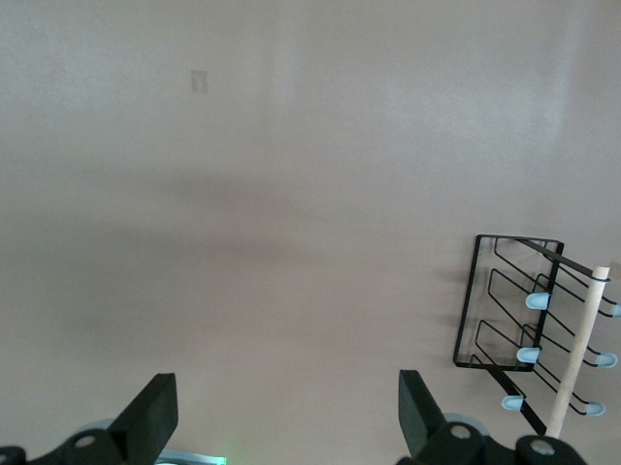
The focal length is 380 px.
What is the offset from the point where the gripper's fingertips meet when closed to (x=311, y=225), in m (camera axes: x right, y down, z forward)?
(0.008, -0.080, 0.408)

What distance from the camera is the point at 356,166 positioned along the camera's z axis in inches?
21.61

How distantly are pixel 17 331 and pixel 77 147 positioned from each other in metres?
0.34

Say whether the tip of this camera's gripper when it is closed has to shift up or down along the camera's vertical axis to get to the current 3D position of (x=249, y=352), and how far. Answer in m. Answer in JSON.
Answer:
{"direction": "down", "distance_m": 0.131}

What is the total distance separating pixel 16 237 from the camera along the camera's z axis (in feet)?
1.91

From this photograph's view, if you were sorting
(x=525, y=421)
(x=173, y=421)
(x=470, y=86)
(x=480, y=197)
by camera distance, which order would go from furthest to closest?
(x=525, y=421), (x=480, y=197), (x=470, y=86), (x=173, y=421)

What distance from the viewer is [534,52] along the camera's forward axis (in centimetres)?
50.7

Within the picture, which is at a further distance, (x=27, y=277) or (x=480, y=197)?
(x=27, y=277)

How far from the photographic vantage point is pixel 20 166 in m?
0.55

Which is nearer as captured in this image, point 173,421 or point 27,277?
point 173,421

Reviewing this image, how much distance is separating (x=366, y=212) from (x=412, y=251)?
0.314 ft

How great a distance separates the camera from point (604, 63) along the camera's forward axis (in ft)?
1.67

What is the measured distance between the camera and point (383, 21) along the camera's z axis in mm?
499

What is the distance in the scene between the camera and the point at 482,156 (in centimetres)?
54.3

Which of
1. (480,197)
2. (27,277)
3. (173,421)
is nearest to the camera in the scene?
(173,421)

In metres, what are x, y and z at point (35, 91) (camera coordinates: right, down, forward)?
(-0.393, -0.205, 0.527)

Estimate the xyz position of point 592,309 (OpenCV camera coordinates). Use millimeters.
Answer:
(308, 81, 411)

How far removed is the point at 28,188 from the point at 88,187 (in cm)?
9.2

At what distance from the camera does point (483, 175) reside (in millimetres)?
550

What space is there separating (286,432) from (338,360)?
0.566ft

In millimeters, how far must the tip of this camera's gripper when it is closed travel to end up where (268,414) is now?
561

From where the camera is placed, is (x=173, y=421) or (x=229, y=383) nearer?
(x=173, y=421)

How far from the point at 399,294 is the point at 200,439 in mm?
446

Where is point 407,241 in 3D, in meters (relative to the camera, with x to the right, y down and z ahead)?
(0.143, 0.008, 0.577)

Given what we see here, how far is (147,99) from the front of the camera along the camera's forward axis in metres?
0.53

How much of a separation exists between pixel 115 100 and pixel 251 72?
7.79 inches

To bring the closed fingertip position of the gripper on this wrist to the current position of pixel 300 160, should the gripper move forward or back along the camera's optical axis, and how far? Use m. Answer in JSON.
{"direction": "forward", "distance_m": 0.383}
